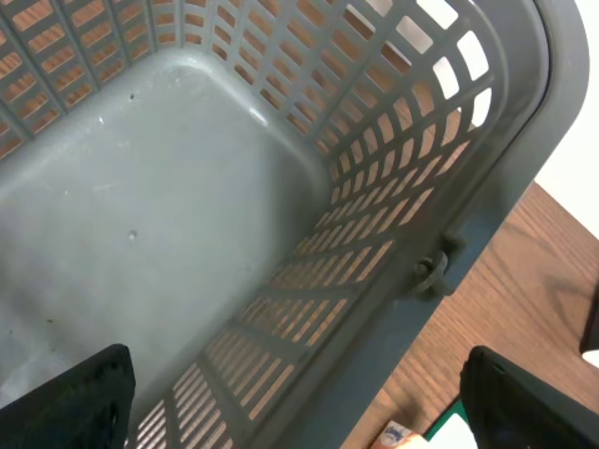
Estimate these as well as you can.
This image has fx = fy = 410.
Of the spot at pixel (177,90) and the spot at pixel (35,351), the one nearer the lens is the spot at pixel (35,351).
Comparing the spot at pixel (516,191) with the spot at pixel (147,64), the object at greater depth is the spot at pixel (147,64).
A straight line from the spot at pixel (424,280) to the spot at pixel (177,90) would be 34.7 cm long.
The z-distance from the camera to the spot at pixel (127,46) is 35.7 cm.
